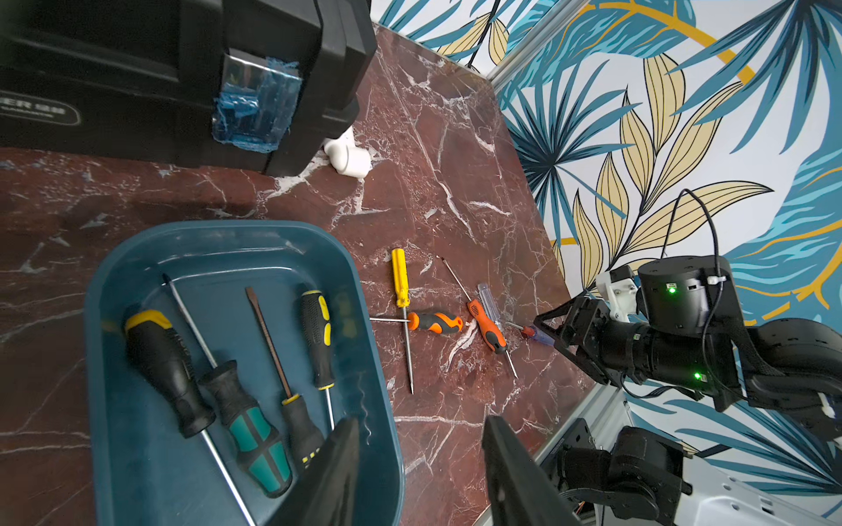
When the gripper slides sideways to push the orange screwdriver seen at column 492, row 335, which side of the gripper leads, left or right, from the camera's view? right
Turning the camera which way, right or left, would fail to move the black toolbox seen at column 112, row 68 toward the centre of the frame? right
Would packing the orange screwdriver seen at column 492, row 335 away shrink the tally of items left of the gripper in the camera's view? no
